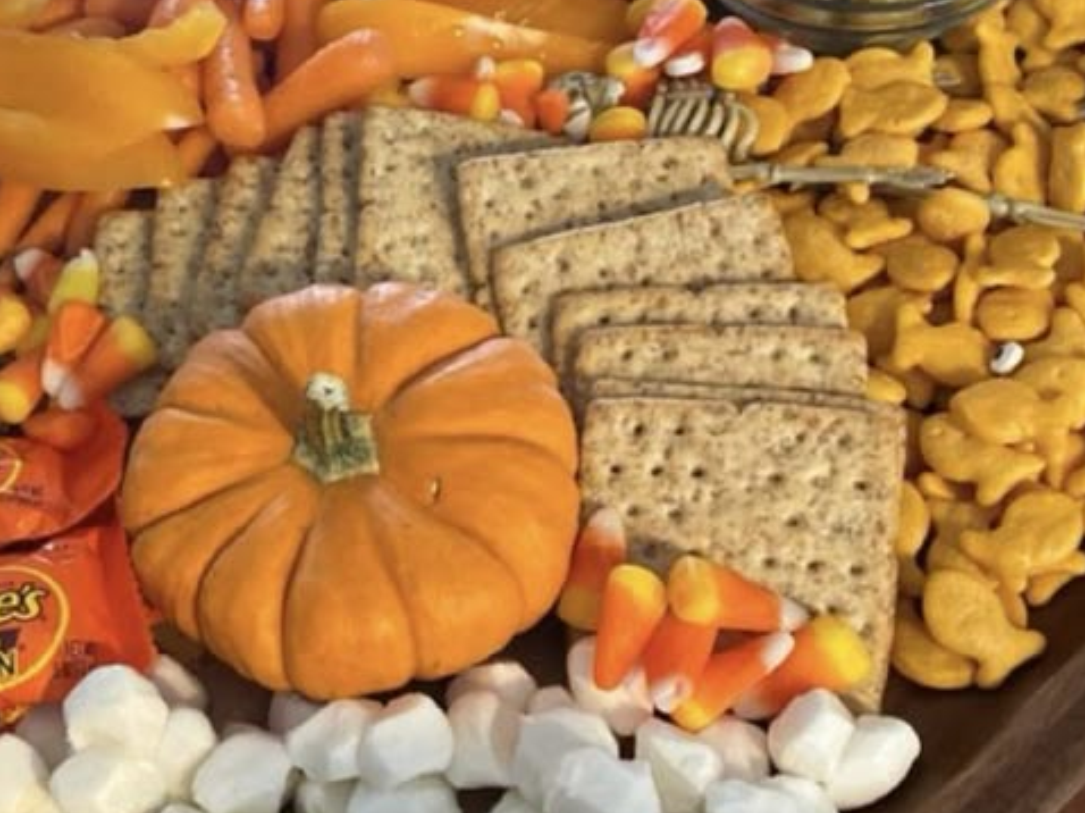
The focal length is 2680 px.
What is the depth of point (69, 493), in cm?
59.1
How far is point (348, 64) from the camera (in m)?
0.650
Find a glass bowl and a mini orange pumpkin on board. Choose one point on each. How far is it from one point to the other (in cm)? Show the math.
Glass bowl: at (845, 7), depth ≈ 64.7 cm
Mini orange pumpkin on board: at (352, 493), depth ≈ 56.6 cm
Difference in the image plane ≈ 16.5 cm
Depth difference = 64.7 - 56.6 = 8.1 cm
Distance = sqrt(difference in the image plane^2 + depth difference^2) = sqrt(16.5^2 + 8.1^2) = 18.4 cm
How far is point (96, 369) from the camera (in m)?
0.611
